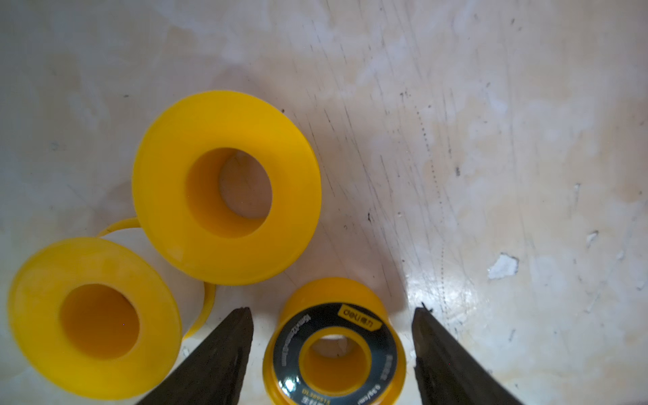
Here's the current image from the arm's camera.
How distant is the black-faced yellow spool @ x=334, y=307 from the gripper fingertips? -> 18 millimeters
